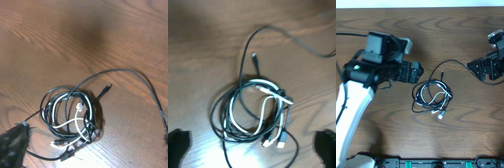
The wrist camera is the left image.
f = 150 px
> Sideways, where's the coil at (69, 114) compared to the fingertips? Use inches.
2.4 in to the left, roughly.
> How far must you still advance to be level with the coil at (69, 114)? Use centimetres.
Still 24.3 cm.
